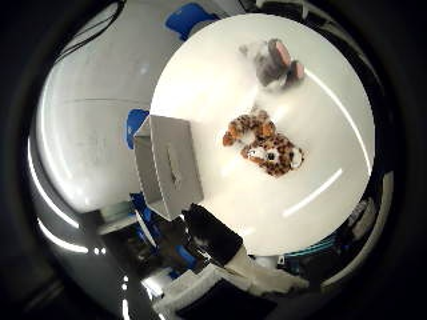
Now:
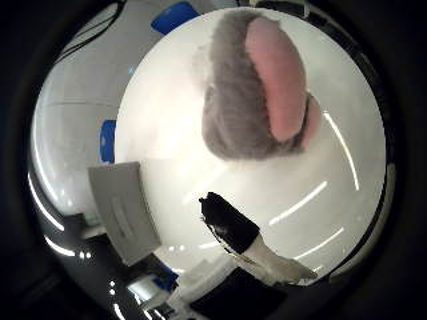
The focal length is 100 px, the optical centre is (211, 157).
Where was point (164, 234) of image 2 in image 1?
[211, 180]
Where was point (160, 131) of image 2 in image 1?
[216, 90]
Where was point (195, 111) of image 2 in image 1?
[243, 74]
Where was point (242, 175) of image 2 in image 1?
[276, 99]
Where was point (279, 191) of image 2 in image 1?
[297, 104]
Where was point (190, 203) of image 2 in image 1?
hidden
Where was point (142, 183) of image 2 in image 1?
[191, 137]
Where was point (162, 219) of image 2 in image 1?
[212, 161]
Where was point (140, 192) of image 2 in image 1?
[191, 144]
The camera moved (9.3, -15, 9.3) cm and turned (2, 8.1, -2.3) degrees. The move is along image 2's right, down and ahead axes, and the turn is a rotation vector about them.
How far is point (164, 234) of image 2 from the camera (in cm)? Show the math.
Match in image 1: (211, 180)
Lens distortion: too large to triangulate
Depth ≈ 24.8 cm
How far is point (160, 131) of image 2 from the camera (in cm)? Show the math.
Match in image 1: (216, 90)
Lens distortion: too large to triangulate
Depth ≈ 20.3 cm
